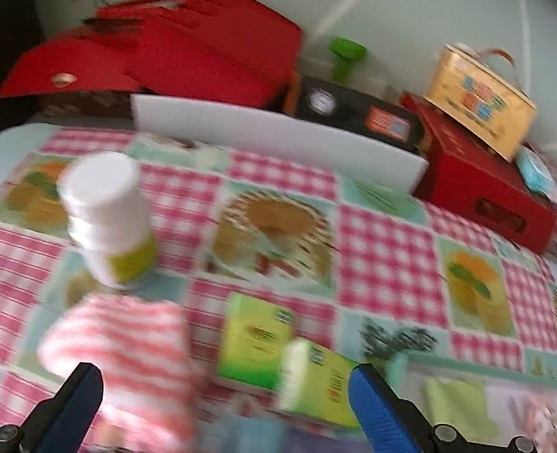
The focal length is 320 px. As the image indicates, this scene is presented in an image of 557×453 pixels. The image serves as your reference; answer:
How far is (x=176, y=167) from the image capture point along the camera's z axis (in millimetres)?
331

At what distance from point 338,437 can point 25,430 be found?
0.193m

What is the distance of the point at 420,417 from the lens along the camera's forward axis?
0.074 metres

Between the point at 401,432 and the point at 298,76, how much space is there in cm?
37.8

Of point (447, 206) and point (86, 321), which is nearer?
point (86, 321)

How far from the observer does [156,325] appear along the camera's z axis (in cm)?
18.0

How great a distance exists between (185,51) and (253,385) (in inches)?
14.81

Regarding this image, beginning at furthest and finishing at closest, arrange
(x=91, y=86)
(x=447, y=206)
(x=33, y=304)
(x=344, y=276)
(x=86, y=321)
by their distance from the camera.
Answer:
1. (x=447, y=206)
2. (x=91, y=86)
3. (x=344, y=276)
4. (x=33, y=304)
5. (x=86, y=321)

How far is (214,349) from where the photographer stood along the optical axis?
8.43 inches

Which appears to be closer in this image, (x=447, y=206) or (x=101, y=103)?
(x=447, y=206)

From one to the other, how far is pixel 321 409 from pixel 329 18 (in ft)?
2.146

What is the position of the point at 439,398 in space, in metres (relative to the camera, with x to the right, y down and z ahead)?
(0.131, 0.123, 0.199)

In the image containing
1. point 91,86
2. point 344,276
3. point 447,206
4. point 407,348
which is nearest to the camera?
point 407,348

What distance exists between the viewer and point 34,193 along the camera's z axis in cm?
27.0

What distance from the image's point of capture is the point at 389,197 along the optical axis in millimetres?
373

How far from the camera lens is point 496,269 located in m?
0.344

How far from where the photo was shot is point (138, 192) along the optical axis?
0.605ft

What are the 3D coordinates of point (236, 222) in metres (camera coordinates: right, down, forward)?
(-0.039, -0.004, 0.298)

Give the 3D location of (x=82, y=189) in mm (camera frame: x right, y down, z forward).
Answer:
(-112, -26, 162)

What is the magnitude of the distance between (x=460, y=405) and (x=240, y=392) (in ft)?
0.621

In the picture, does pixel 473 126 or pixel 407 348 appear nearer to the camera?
pixel 407 348

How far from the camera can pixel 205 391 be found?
0.189 metres

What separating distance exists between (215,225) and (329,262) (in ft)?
0.362
